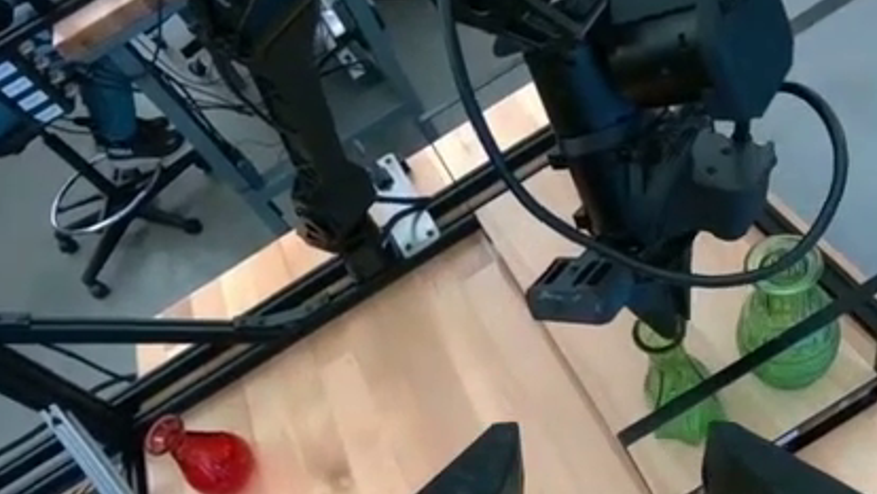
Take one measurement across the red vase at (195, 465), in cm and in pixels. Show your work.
Actual size ≈ 5.5 cm
Endpoints: (189, 485), (205, 432)
Size in pixels = √((205 - 189)² + (485 - 432)²) = 55 px
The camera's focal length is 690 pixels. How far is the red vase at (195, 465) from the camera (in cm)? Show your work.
Depth = focal length × actual size / size in pixels = 690 × 5.5 / 55 = 69.0 cm
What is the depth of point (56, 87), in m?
1.851
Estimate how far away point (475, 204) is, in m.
0.827
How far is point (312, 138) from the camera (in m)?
0.601
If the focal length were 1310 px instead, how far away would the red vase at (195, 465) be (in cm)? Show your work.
Depth = focal length × actual size / size in pixels = 1310 × 5.5 / 55 = 131.0 cm
